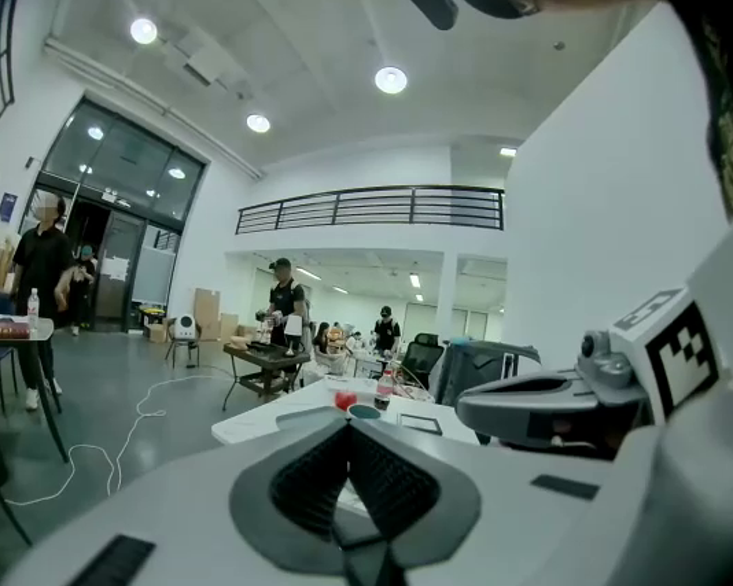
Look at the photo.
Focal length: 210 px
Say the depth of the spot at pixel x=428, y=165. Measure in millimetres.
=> Roughly 3773 millimetres from the viewpoint.
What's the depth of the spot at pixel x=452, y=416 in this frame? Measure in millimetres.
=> It's 734 millimetres away.
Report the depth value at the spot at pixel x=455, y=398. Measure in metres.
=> Around 1.400 metres.
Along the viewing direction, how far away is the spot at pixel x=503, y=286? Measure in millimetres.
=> It's 4326 millimetres away.
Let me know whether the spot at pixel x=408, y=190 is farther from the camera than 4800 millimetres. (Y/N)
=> N
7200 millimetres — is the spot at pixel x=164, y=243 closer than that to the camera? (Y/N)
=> Y
